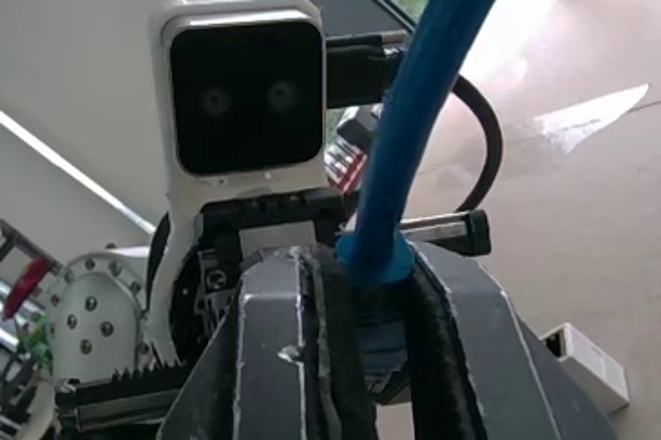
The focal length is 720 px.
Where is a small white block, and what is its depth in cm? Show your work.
Position in the image: (587, 368)
Edge pixels: (557, 326), (626, 405)
Apparent size = √((626 − 557)² + (405 − 326)²) = 105 px
Physical size ≈ 4.1 cm
Distance = focal length × physical size ÷ apparent size = 720 × 4.1 ÷ 105 = 28.1 cm
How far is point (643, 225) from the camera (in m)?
0.349
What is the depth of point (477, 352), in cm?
7.0
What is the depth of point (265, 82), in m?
0.196
